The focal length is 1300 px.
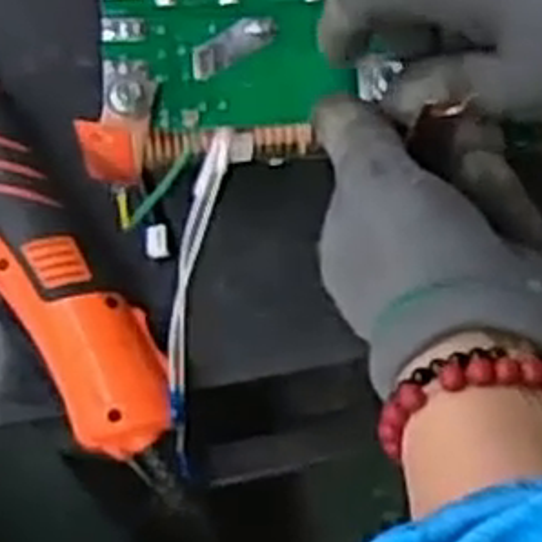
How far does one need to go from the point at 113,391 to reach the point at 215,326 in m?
0.064

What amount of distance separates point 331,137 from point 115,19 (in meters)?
0.099

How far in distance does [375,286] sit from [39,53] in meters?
0.281

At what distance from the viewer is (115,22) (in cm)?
50.0

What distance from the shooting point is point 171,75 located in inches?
19.48

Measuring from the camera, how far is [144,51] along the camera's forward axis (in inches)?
19.57

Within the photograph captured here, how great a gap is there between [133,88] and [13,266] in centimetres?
12.7

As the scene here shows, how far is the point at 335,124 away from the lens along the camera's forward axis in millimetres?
476

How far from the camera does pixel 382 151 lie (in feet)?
1.474

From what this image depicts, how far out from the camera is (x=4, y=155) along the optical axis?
22.86 inches

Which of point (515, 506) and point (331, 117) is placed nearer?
point (515, 506)

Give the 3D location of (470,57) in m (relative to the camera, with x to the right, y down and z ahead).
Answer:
(0.070, -0.075, 0.452)

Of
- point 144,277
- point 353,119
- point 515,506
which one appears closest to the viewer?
point 515,506

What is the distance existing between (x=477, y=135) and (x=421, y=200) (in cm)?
5.9

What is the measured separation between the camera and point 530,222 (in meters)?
0.484

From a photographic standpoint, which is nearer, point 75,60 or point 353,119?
point 353,119

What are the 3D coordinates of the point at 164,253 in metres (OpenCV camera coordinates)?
(-0.049, -0.008, 0.605)

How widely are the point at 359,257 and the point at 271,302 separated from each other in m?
0.179

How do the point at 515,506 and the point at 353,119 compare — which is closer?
the point at 515,506

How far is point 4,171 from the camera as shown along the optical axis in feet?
1.901

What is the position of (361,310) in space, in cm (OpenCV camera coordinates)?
(3.0, 1.3, 43.5)

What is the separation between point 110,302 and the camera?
0.572 meters

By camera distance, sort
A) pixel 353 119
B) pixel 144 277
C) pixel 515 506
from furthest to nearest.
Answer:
1. pixel 144 277
2. pixel 353 119
3. pixel 515 506
